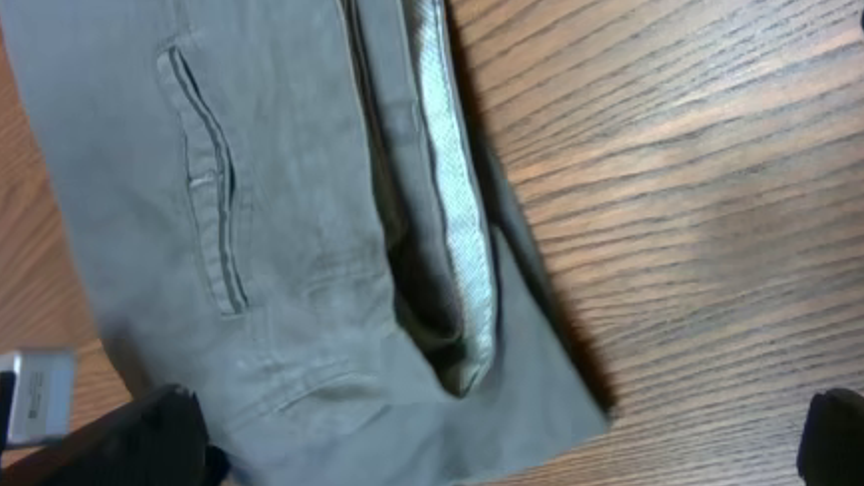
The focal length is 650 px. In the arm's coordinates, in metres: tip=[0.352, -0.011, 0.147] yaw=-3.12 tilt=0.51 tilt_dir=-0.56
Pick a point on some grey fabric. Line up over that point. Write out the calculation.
Grey fabric: pixel (243, 136)
Spot straight below the gripper: (685, 220)
Offset right in the picture ≈ -0.191 m
Offset up in the picture ≈ 0.025 m
Picture right, in the arm's axes = (cos(yaw), sin(yaw)) = (cos(-3.12), sin(-3.12)) = (-1.000, -0.022)
Picture up, in the arm's axes = (-sin(yaw), cos(yaw)) = (0.022, -1.000)
Move = offset right × picture right + offset up × picture up = -0.191 × (-1.000, -0.022) + 0.025 × (0.022, -1.000) = (0.192, -0.021) m
Target = tip + move = (0.352, -0.011) + (0.192, -0.021) = (0.544, -0.032) m
Length of the move = √(0.192² + (-0.021)²) = 0.193 m
Already lined up (within 0.02 m)? 0.193 ≥ 0.02, so no
